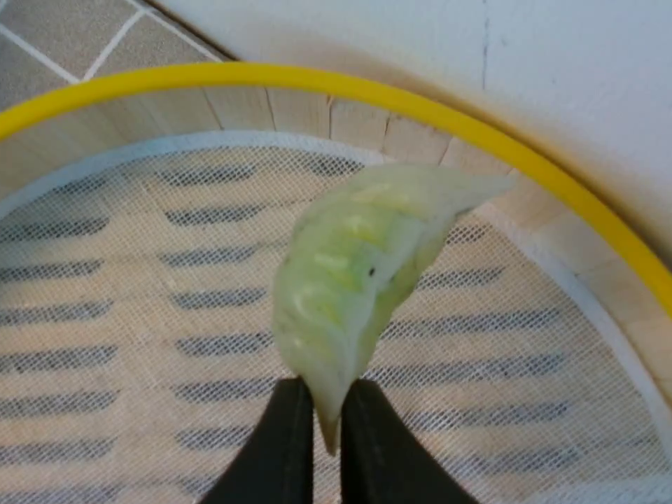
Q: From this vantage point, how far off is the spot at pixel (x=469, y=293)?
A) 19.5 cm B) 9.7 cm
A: A
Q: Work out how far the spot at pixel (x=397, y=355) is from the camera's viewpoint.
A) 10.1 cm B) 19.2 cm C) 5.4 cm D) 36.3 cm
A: B
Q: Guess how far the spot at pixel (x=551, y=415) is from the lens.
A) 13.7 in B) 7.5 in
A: B
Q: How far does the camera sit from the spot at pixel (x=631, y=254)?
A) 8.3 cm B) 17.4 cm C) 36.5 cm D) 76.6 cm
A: B
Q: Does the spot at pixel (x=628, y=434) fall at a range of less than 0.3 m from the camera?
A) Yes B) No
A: A
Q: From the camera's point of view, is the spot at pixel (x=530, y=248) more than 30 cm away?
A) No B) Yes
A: A
